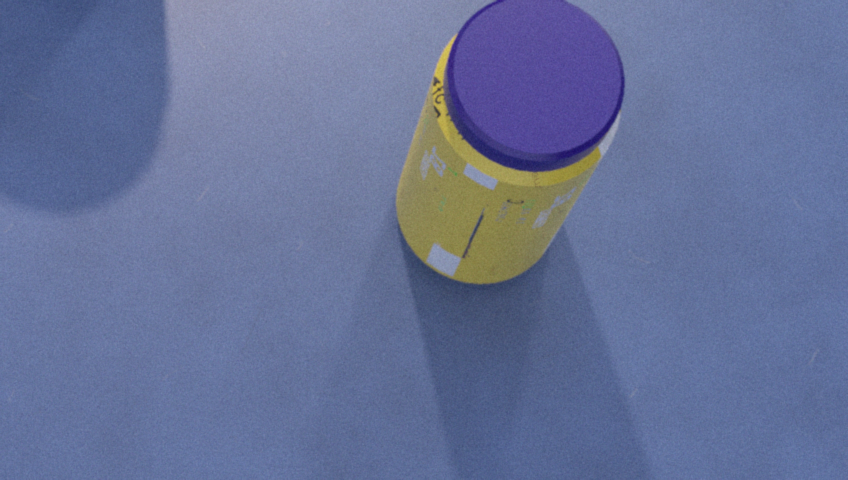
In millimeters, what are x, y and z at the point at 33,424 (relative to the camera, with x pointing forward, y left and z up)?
(745, 152, -72)

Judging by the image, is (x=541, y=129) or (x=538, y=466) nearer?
(x=541, y=129)

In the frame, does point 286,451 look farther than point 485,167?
Yes

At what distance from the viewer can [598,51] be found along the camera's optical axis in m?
0.662

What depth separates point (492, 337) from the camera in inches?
30.65

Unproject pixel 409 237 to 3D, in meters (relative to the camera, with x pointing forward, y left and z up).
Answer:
(0.773, 0.006, 0.001)

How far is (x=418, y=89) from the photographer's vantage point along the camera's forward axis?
31.80 inches

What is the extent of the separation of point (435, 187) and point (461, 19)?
0.135 meters

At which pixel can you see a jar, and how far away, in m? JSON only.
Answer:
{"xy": [508, 137], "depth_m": 0.648}

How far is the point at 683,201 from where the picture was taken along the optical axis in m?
0.807

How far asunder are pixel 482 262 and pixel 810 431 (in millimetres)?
155

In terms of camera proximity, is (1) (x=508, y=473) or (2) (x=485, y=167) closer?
(2) (x=485, y=167)

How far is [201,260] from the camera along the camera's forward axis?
0.774 metres

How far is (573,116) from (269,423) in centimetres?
19.0

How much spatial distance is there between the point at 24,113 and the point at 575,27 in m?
0.247

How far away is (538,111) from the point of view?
65.3 cm

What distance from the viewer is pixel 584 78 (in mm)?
658

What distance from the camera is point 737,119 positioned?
0.822 meters
